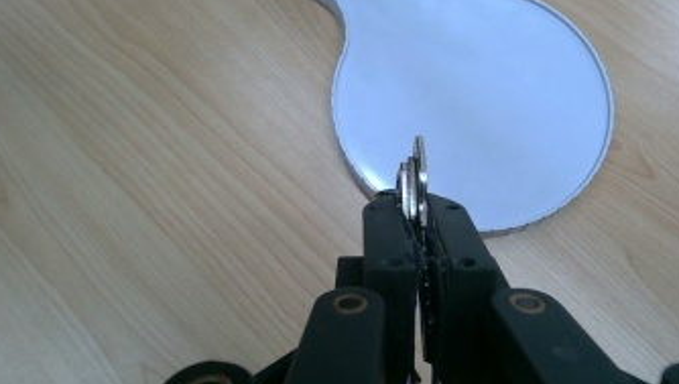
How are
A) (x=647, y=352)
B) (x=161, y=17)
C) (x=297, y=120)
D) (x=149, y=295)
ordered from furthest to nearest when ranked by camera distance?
(x=161, y=17)
(x=297, y=120)
(x=149, y=295)
(x=647, y=352)

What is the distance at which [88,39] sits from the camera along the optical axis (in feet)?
1.061

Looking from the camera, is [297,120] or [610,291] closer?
[610,291]

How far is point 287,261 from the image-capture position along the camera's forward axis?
258 millimetres

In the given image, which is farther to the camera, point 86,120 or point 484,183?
point 86,120

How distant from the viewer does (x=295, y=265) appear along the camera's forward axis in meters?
0.257

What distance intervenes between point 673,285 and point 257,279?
0.234m

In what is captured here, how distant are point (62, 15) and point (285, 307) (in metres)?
0.266

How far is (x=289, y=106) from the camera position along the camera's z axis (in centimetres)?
28.9

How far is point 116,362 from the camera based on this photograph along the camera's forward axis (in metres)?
0.251

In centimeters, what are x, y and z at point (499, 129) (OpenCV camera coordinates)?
(9.6, -3.8, 25.9)

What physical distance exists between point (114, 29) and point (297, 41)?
130 millimetres

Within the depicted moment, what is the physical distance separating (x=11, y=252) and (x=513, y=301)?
0.308m

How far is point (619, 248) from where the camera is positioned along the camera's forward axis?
23.9 centimetres

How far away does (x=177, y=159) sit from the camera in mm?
286

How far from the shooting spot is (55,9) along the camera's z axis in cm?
33.4

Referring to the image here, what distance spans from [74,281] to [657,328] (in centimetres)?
33.1

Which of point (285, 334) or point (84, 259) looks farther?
point (84, 259)

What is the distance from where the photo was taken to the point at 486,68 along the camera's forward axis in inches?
10.72

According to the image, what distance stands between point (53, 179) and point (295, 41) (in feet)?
0.583

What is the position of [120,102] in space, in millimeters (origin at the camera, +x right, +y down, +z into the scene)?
(-143, -59, 304)

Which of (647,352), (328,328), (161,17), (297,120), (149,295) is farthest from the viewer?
(161,17)

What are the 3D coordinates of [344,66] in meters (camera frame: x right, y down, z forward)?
(0.004, -0.079, 0.280)
